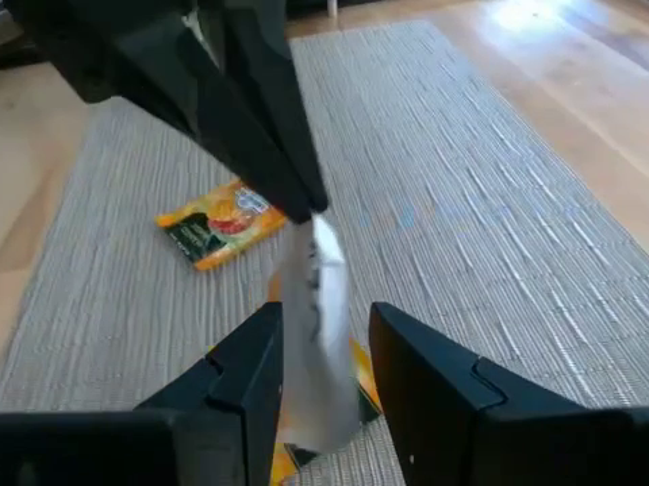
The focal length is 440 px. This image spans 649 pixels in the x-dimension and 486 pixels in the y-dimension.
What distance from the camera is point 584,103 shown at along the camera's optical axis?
1.186ft

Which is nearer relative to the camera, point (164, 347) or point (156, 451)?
point (156, 451)

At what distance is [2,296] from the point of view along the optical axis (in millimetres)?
259

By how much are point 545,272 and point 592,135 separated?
0.145 metres

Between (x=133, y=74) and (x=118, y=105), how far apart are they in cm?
36.9

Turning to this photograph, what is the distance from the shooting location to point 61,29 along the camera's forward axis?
8.8 centimetres

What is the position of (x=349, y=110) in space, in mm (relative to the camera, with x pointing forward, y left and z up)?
(378, -21, 113)

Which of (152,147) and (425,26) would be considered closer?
(152,147)

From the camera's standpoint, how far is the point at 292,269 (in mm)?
112

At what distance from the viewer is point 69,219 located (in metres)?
0.304

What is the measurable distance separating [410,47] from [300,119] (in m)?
0.394

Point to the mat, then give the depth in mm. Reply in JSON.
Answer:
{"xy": [142, 304], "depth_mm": 249}

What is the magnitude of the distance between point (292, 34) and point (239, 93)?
44.1cm

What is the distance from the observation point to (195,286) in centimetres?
25.6

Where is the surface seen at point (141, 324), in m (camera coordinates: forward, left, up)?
(0.239, 0.103, -0.046)

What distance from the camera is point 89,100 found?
4.67 inches

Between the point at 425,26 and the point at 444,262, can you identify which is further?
the point at 425,26

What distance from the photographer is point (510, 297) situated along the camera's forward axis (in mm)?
239
